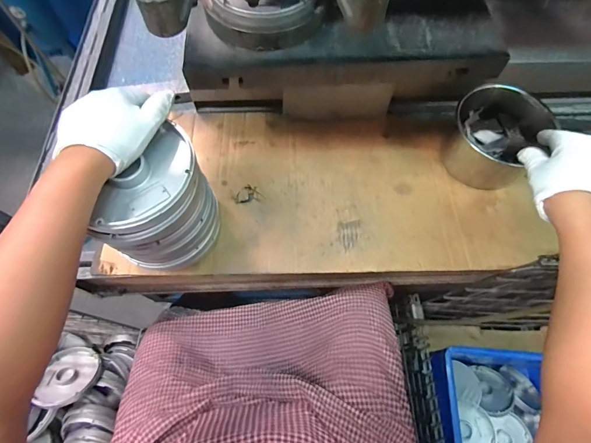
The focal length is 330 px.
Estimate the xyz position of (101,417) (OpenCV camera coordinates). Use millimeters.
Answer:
(-430, 435, 743)

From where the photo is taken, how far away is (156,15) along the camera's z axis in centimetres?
22.6

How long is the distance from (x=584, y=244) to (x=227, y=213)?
442 mm

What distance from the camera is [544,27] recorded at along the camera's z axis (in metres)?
0.565

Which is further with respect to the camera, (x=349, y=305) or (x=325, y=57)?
(x=349, y=305)

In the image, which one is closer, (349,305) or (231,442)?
(231,442)

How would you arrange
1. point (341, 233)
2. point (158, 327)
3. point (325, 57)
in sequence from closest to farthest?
point (325, 57)
point (341, 233)
point (158, 327)

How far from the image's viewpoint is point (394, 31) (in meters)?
0.451

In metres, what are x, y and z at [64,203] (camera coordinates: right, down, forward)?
(-0.202, -0.016, 0.293)

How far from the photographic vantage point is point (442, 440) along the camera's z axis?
2.238 feet

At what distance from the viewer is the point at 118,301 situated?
1.129m

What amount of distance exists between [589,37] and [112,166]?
74.7cm

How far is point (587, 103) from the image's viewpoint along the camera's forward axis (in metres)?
0.614

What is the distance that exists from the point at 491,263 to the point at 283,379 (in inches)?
14.90

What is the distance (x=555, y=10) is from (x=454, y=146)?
313 millimetres

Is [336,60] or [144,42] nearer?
[336,60]

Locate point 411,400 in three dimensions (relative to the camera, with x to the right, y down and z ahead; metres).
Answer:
(0.283, 0.436, 0.814)

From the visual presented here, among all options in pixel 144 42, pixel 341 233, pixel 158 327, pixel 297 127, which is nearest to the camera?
pixel 341 233

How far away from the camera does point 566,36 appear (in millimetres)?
557

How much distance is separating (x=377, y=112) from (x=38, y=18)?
5.093 feet

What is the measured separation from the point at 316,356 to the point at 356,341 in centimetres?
7.8

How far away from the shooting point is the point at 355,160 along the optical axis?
0.571 metres

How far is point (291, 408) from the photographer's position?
0.506m
